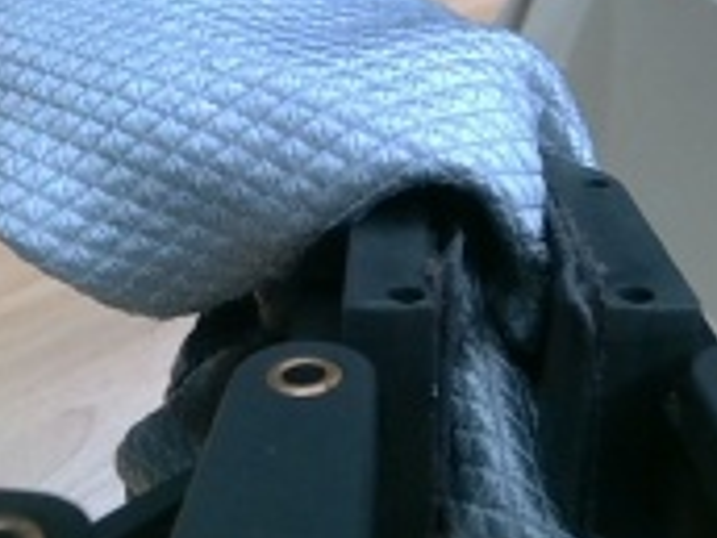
[INFO] true distance point [564, 352] to point [285, 39]: 42 mm
[INFO] Euclidean point [669, 469]–point [685, 523]: 5 mm
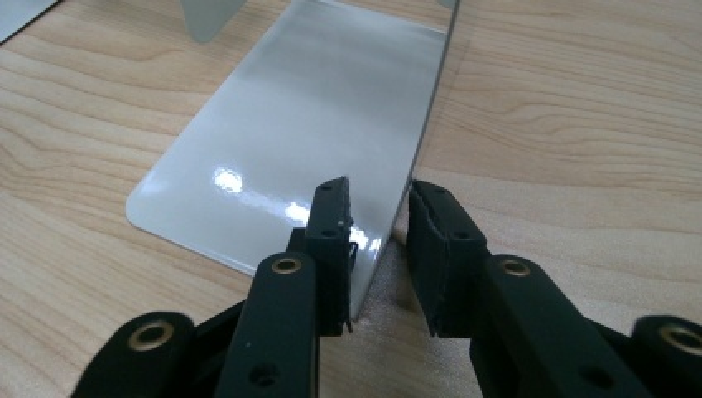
[INFO] true distance point [343, 163] to point [373, 126]: 20 mm
[INFO] Euclidean point [628, 120]–point [105, 252]: 194 mm
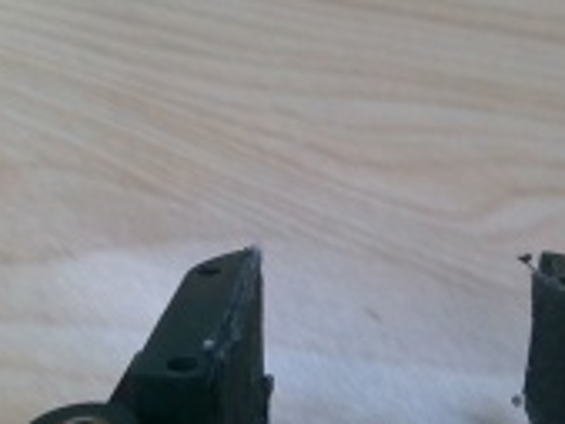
[INFO] true distance point [75, 235] to point [91, 31]: 58 mm
[INFO] Euclidean point [122, 312]–point [212, 85]: 57 mm
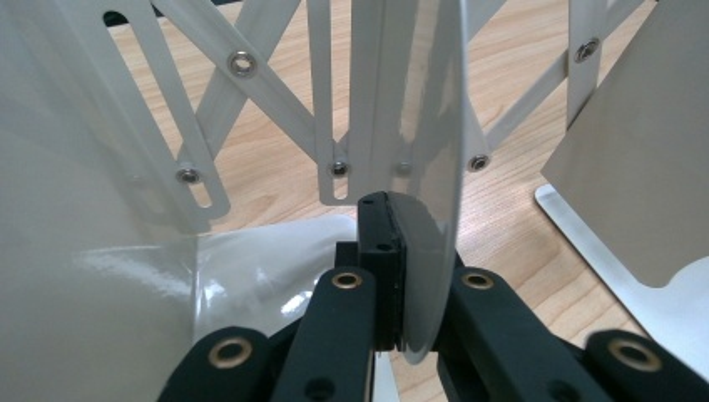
[INFO] true distance point [204, 121] to point [514, 203]: 177 mm
[INFO] Euclidean point [156, 364]–point [154, 376]: 4 mm
